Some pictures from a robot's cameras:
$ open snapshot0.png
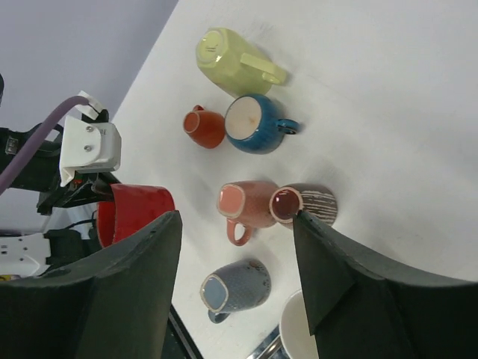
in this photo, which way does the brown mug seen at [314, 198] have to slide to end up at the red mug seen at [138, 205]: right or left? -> left
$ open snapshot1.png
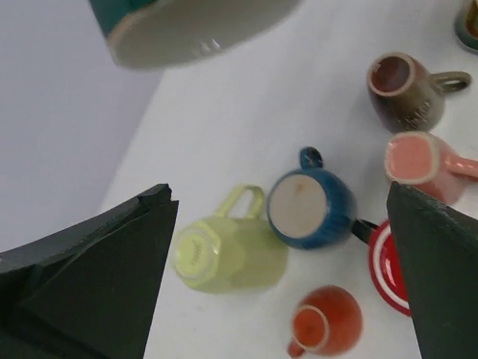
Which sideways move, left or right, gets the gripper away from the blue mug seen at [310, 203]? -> left
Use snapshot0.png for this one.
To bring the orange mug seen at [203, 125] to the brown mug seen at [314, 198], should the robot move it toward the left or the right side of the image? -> right
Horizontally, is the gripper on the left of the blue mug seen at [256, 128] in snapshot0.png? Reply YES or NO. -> YES
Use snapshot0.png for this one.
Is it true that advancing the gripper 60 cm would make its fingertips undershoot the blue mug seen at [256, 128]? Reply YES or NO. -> NO
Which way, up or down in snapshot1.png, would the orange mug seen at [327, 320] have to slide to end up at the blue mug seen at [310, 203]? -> up
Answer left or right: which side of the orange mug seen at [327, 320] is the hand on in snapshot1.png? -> left
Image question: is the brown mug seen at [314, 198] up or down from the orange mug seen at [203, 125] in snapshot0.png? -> down
